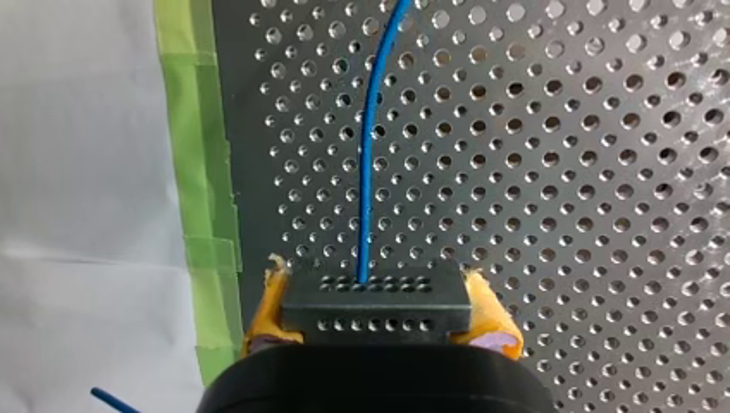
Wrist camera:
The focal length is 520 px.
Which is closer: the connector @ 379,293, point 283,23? the connector @ 379,293
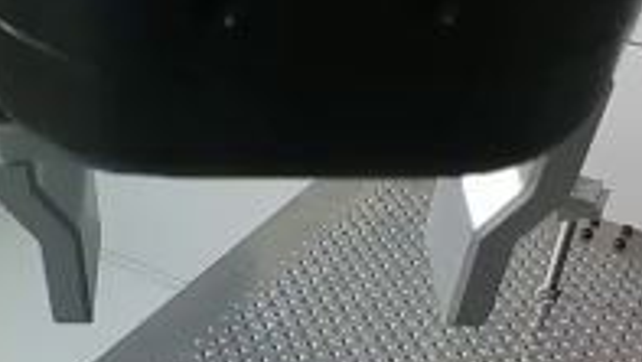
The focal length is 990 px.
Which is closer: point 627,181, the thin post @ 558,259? the thin post @ 558,259
